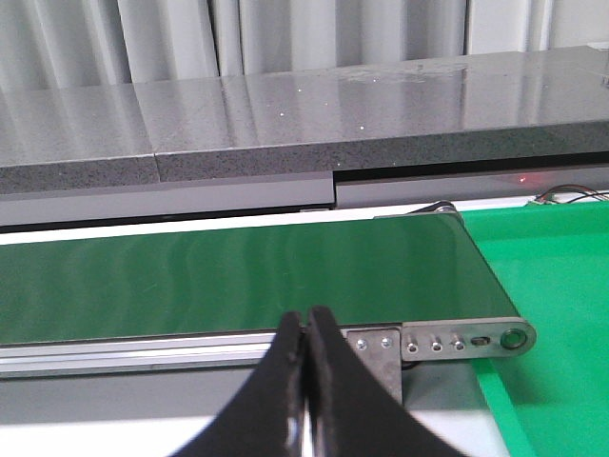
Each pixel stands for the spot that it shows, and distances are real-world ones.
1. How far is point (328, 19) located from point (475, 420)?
About 40.6 inches, straight-line.
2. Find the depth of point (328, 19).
That's 44.8 inches.
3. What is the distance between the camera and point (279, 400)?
2.9 inches or so.
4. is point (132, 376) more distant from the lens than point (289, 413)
Yep.
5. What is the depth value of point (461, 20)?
The camera is 44.1 inches from point (461, 20).
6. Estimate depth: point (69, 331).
Around 12.5 inches.
